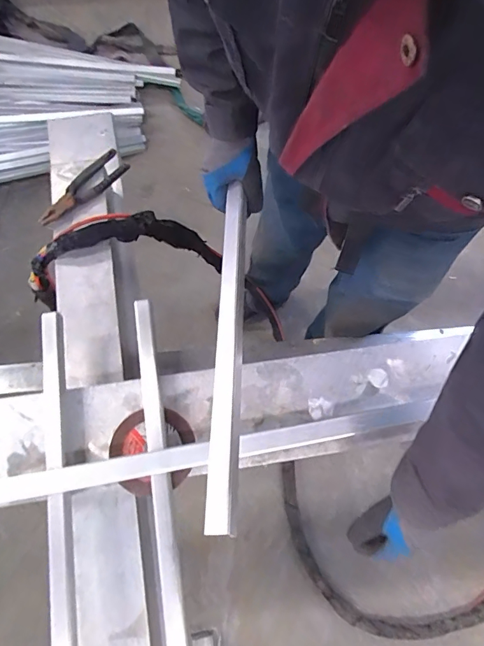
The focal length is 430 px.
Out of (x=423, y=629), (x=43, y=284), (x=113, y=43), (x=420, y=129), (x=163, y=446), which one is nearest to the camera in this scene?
(x=420, y=129)

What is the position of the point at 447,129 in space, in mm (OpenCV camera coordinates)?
(130, -123, 274)

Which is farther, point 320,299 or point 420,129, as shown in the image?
point 320,299

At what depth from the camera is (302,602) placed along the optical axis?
1.166 m

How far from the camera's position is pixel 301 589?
1.174 metres

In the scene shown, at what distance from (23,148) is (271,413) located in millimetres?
2143

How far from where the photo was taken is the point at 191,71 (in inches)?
22.29

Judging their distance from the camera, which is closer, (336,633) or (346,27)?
(346,27)

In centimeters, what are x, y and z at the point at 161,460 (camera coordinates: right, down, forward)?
(-10.9, 18.6, 58.5)

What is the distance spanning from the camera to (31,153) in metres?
2.200

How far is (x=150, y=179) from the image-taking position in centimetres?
158.8

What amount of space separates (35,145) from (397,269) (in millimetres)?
2226

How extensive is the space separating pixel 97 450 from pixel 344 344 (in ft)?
1.692

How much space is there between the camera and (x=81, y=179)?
32.49 inches

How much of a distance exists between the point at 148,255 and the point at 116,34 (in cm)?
112.9

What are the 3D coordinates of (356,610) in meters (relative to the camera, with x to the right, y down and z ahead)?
(0.302, 0.757, 1.138)

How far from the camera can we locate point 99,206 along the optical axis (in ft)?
2.683

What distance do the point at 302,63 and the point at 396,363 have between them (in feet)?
1.616

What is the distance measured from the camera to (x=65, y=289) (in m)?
0.753

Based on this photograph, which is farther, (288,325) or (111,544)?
(288,325)

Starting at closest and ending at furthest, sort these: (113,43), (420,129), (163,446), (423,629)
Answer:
(420,129) < (163,446) < (423,629) < (113,43)

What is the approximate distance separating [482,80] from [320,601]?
4.235 ft

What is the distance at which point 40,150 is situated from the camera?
225.6 centimetres
